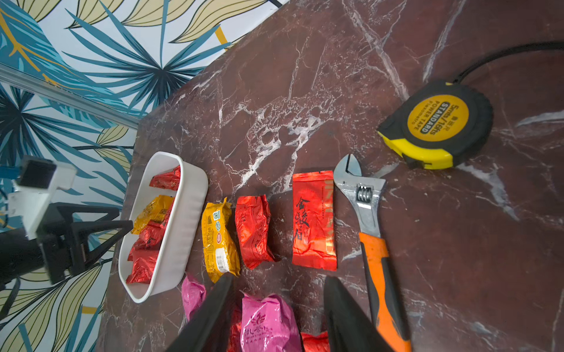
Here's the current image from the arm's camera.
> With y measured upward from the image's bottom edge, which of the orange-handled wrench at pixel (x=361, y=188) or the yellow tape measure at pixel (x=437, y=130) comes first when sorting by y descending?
The yellow tape measure.
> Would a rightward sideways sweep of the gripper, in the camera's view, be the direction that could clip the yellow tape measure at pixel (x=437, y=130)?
Yes.
